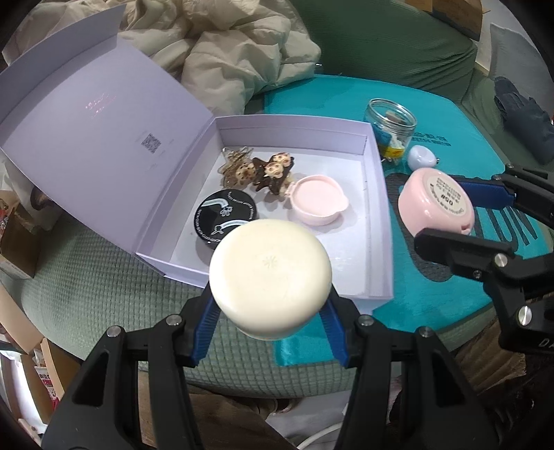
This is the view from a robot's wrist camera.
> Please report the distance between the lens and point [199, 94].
0.283 meters
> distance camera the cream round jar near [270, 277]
0.077 meters
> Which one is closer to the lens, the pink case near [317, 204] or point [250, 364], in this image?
point [250, 364]
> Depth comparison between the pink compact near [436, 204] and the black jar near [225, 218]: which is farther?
the black jar
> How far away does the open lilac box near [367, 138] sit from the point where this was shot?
0.245 meters
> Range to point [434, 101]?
0.414 meters
